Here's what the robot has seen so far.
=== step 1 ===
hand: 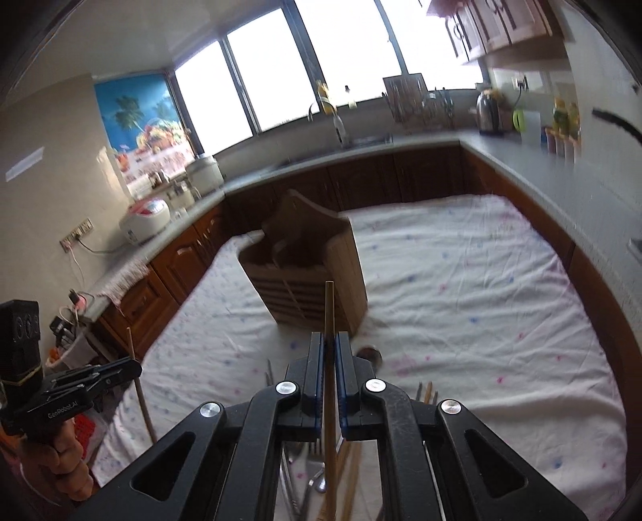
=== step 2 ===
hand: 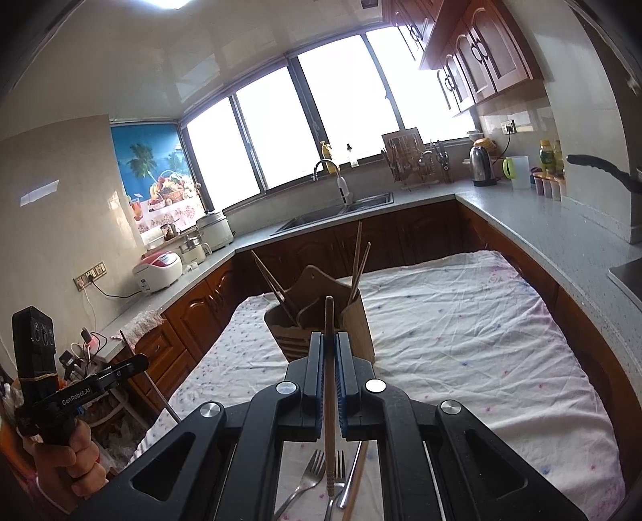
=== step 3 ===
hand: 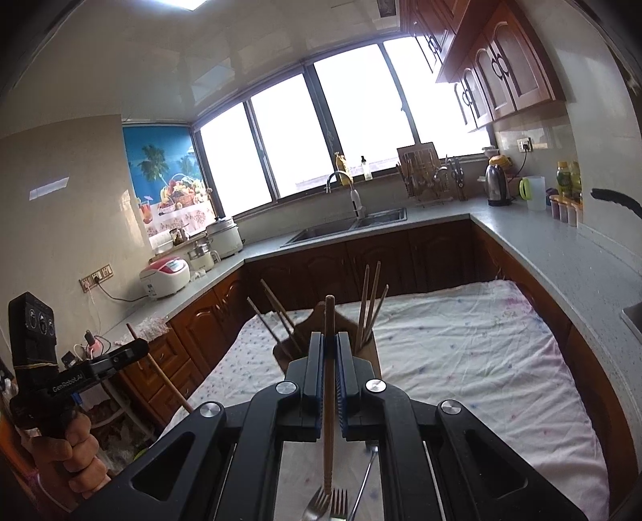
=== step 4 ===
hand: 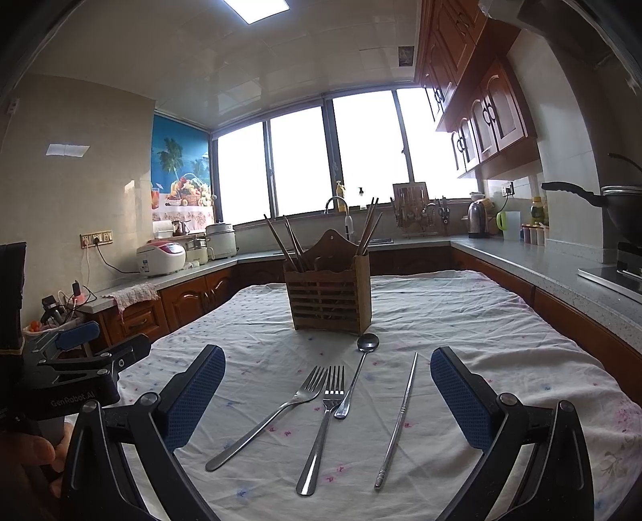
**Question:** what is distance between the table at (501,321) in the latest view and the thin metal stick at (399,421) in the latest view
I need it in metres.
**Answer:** 0.292

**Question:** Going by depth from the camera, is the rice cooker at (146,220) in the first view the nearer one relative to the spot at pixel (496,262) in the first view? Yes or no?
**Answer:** No.

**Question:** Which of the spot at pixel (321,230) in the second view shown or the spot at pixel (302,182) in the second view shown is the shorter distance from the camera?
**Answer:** spot at pixel (321,230) in the second view shown

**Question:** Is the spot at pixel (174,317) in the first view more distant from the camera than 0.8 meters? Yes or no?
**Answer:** No.

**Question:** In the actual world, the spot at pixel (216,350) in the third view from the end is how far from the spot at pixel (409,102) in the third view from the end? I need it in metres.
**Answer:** 2.070

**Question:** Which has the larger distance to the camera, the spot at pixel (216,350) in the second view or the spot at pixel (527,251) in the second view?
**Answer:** spot at pixel (216,350) in the second view

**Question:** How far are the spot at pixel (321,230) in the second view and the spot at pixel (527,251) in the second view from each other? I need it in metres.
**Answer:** 1.104

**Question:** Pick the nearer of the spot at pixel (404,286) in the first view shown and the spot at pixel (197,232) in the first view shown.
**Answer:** spot at pixel (404,286) in the first view shown

